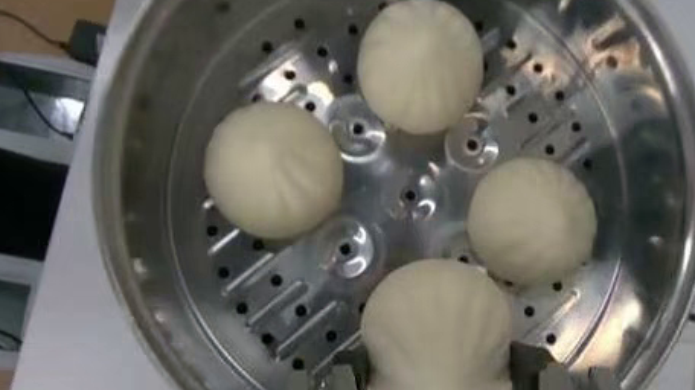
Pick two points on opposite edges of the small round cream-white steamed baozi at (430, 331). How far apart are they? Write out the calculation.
Physical span ≈ 6.9 cm
Edges: (363, 333), (511, 330)
Apparent span = √((511 − 363)² + (333 − 330)²) = 148 px
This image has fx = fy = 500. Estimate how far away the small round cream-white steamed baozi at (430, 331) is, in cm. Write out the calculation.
Depth = focal length × physical span / apparent span = 500 × 6.9 / 148 = 23.3 cm
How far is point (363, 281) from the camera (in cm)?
30.0
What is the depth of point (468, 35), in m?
0.276
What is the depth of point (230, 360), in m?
0.277
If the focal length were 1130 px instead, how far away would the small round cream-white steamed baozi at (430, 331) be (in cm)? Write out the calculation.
Depth = focal length × physical span / apparent span = 1130 × 6.9 / 148 = 52.7 cm
